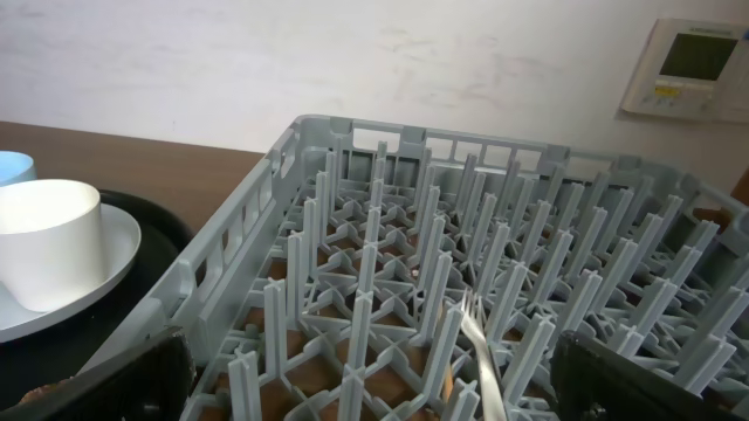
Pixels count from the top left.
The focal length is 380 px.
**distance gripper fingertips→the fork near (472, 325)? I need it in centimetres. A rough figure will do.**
23 cm

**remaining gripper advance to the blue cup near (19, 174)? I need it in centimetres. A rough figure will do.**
21 cm

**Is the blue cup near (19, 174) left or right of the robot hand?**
left

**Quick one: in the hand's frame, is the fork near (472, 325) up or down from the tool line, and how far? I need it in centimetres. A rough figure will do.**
14 cm down

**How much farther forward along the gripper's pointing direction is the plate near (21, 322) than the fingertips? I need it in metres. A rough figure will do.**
0.14 m

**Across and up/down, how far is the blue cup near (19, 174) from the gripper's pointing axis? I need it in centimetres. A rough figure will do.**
28 cm to the left and 3 cm down

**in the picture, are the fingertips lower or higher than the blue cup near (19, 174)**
lower

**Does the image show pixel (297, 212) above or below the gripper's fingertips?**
above

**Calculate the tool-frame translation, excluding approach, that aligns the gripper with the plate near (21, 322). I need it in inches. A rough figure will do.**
10 in to the left and 5 in down

